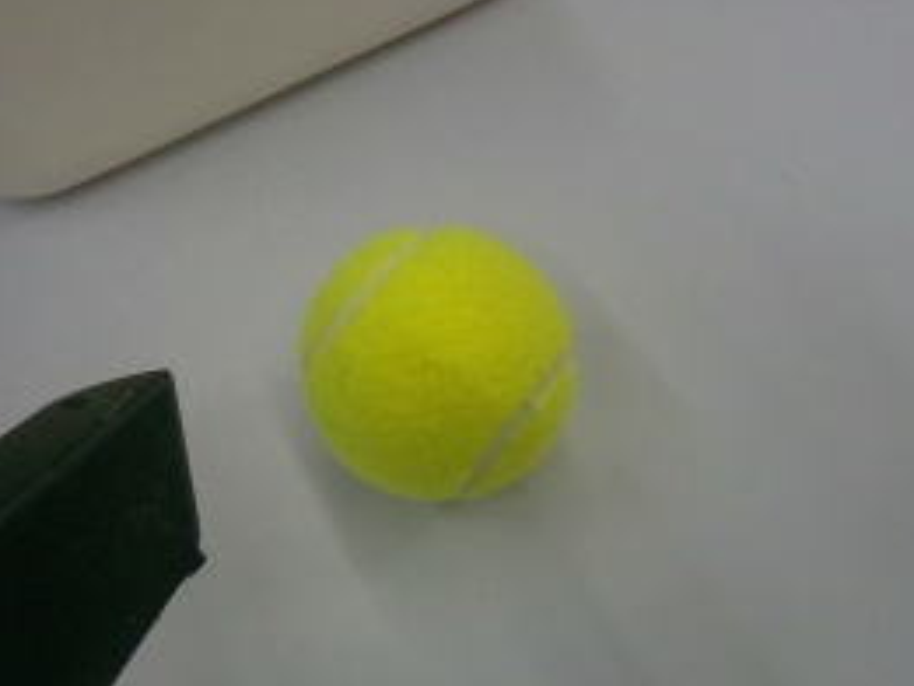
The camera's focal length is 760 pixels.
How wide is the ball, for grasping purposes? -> 0.061 m
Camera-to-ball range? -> 0.158 m
